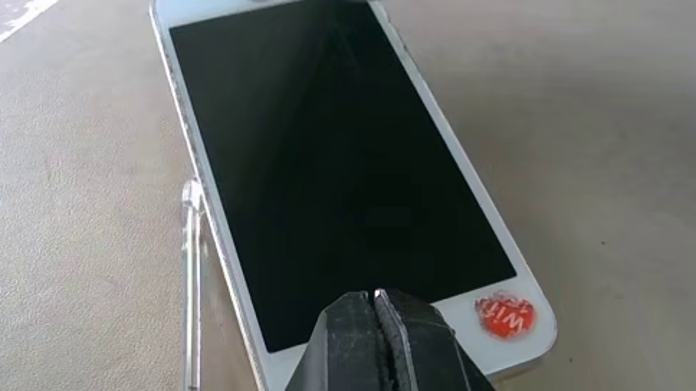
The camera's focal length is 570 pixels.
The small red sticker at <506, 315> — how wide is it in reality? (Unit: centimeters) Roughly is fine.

Roughly 1 centimeter.

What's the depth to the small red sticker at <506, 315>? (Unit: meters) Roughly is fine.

I'd say 0.11 meters.

